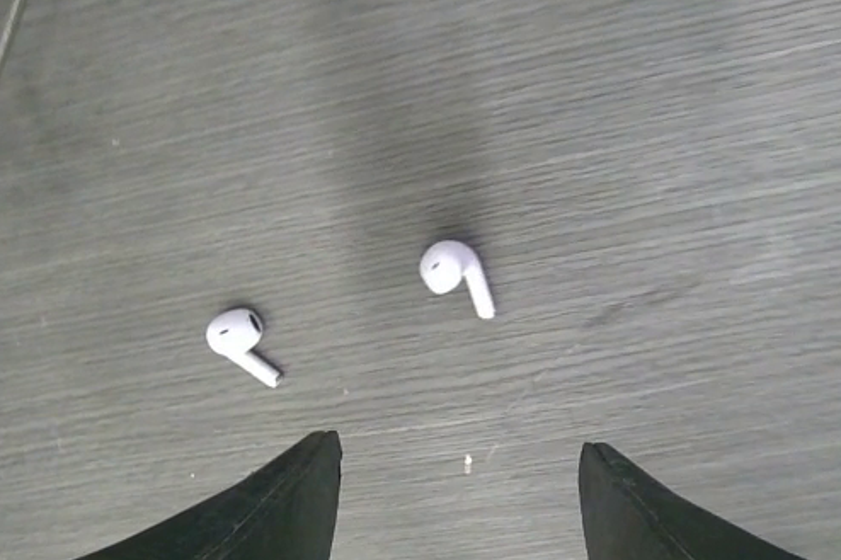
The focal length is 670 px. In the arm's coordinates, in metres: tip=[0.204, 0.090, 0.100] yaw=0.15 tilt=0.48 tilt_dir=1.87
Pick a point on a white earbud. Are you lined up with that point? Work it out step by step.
White earbud: at (450, 261)
Where the gripper would land: (481, 326)
Error right in the picture ≈ -0.009 m
Error up in the picture ≈ 0.026 m
Picture right, in the arm's axes = (cos(yaw), sin(yaw)) = (cos(0.15), sin(0.15)) = (0.989, 0.149)
Picture up, in the arm's axes = (-sin(yaw), cos(yaw)) = (-0.149, 0.989)
Move = error right × picture right + error up × picture up = -0.009 × (0.989, 0.149) + 0.026 × (-0.149, 0.989) = (-0.013, 0.024) m
Goal = tip + move = (0.204, 0.090) + (-0.013, 0.024) = (0.191, 0.114) m
Length of the move = √((-0.013)² + 0.024²) = 0.027 m
Lined up (within 0.02 m)? 0.027 ≥ 0.02, so no
